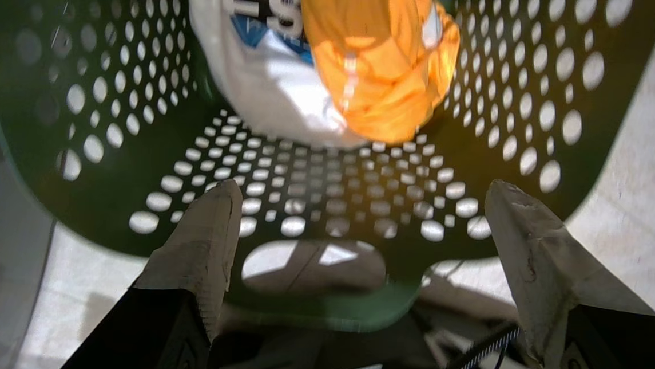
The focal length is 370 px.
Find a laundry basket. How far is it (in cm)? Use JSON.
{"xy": [125, 135], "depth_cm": 34.6}
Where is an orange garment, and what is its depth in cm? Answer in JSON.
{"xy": [387, 76], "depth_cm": 38.7}
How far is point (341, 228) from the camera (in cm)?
31.8
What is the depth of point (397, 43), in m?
0.362
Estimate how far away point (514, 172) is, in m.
0.332
